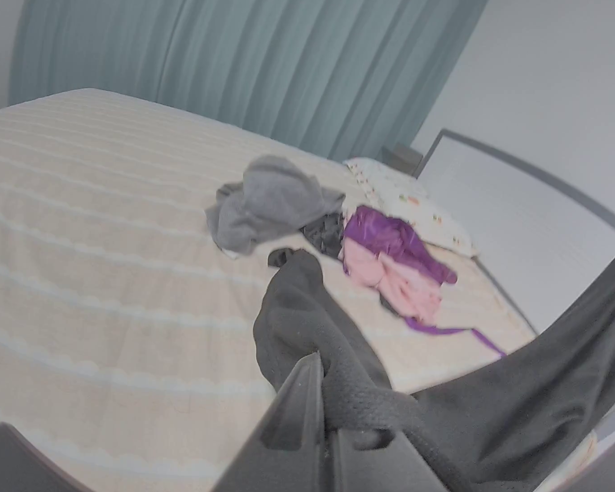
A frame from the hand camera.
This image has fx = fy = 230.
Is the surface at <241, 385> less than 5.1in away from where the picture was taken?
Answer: No
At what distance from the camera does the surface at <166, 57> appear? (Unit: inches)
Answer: 40.6
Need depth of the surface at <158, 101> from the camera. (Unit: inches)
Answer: 46.7
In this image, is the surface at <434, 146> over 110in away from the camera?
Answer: No
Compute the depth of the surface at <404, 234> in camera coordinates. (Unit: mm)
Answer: 428
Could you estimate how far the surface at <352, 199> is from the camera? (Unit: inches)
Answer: 31.6
